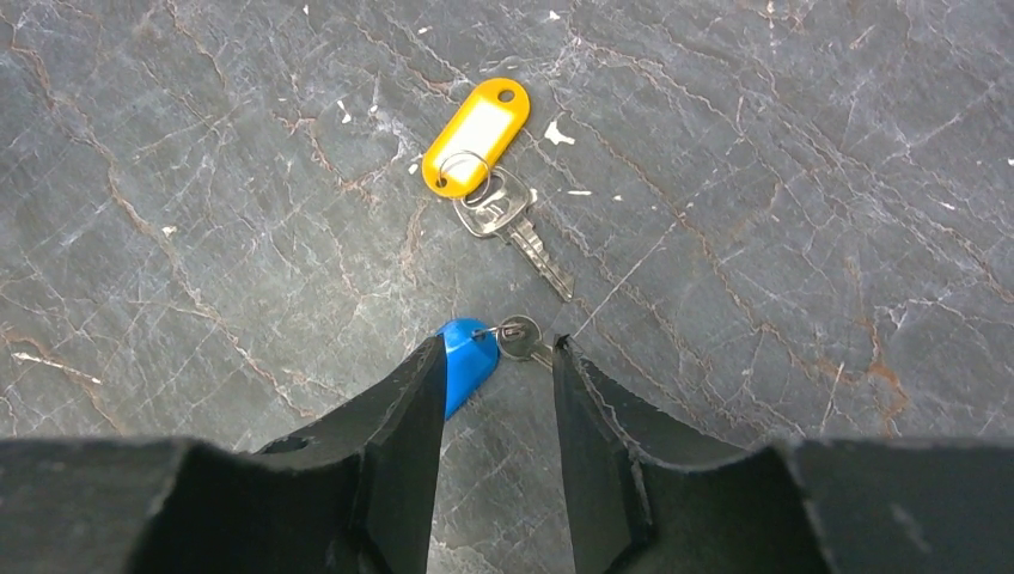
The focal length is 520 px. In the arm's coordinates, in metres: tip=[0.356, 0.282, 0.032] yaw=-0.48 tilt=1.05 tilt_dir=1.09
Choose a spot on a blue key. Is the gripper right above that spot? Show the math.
Blue key: at (464, 358)
Going straight down, the gripper lands at: (500, 350)
Offset right in the image ≈ -0.011 m
Offset up in the image ≈ -0.003 m
Image right, in the arm's axes = (cos(yaw), sin(yaw)) = (cos(-0.48), sin(-0.48)) = (0.887, -0.462)
Image up, in the arm's axes = (-sin(yaw), cos(yaw)) = (0.462, 0.887)
Move = offset right × image right + offset up × image up = -0.011 × (0.887, -0.462) + (-0.003) × (0.462, 0.887) = (-0.011, 0.002) m
New position = tip + move = (0.356, 0.282) + (-0.011, 0.002) = (0.345, 0.284) m
Distance to move = √((-0.011)² + 0.002²) = 0.011 m
Lined up (within 0.02 m)? 0.011 < 0.02, so yes
